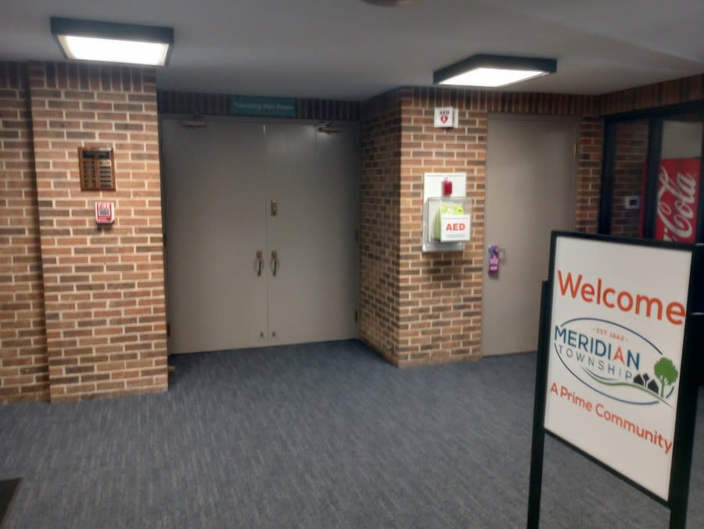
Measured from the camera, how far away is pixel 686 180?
5.11 metres

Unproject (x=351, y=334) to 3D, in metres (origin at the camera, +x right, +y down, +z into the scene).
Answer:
(0.00, 0.80, 6.44)

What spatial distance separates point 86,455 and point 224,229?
9.00 feet

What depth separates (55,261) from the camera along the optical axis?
172 inches

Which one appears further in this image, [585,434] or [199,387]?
[199,387]

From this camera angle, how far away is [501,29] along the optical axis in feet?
10.7

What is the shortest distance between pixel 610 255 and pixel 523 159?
390 centimetres

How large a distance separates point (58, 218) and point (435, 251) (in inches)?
126

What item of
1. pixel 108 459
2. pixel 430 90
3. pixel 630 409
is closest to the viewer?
pixel 630 409

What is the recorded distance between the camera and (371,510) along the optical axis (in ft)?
10.00

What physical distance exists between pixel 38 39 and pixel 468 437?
3813mm

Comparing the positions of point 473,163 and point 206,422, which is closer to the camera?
point 206,422

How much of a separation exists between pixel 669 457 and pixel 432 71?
346cm

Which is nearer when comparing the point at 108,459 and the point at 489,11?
the point at 489,11

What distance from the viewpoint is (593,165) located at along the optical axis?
229 inches

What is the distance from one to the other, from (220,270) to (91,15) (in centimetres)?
318

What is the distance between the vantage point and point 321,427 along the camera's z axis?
412 cm

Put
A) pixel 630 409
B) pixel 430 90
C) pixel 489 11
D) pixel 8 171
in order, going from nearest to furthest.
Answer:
pixel 630 409
pixel 489 11
pixel 8 171
pixel 430 90

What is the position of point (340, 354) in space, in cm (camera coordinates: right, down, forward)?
(-12, 93, 588)

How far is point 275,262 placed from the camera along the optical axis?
6078 millimetres

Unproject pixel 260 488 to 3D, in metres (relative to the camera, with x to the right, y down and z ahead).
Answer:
(-0.53, 1.29, 3.27)

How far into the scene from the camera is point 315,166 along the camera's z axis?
20.0ft

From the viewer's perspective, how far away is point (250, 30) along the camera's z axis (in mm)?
3260
